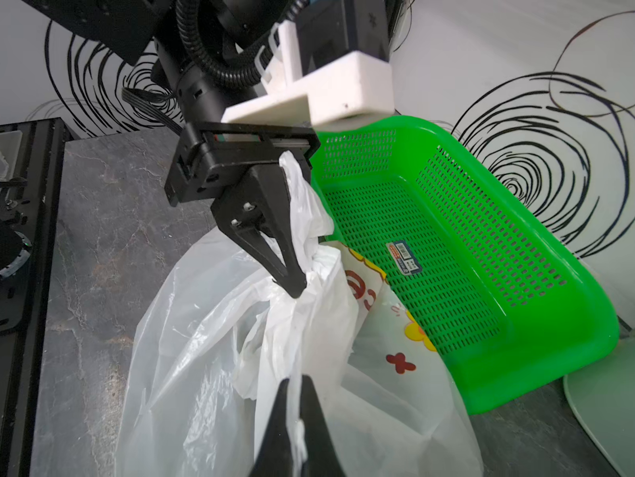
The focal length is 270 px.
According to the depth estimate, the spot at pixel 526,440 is 0.31 m from the camera.
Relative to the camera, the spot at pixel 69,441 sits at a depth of 0.23 m.
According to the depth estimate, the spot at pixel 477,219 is 0.41 m from the camera.
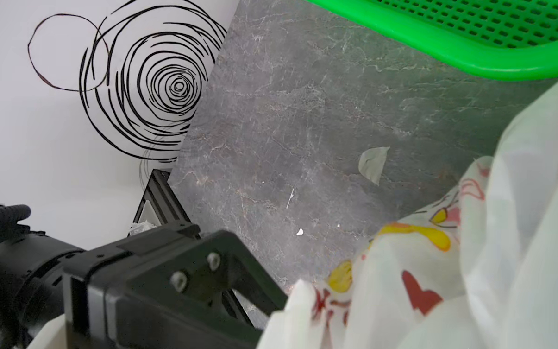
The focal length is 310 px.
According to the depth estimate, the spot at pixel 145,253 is 0.13 m from the camera.
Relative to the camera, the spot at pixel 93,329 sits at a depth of 0.11 m.
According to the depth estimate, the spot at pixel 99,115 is 0.60 m from the camera.
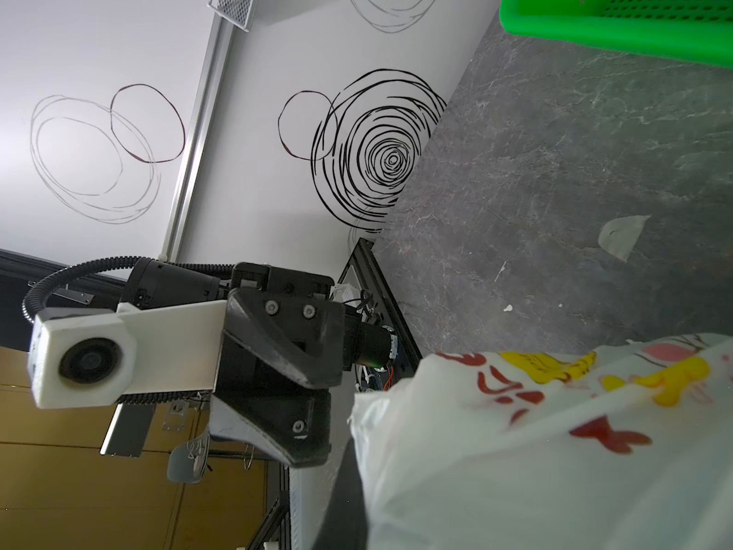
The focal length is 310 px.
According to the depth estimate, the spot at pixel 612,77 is 0.31 m from the camera.
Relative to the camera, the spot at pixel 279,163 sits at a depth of 0.63 m.
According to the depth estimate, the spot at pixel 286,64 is 0.55 m from the camera.
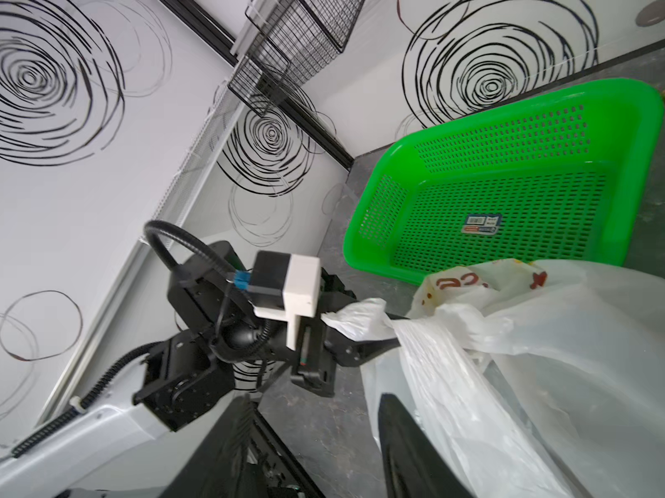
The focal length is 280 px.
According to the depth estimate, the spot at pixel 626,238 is 0.25 m from the camera.
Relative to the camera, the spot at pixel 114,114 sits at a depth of 0.55 m.
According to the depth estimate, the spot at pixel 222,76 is 0.68 m from the camera.
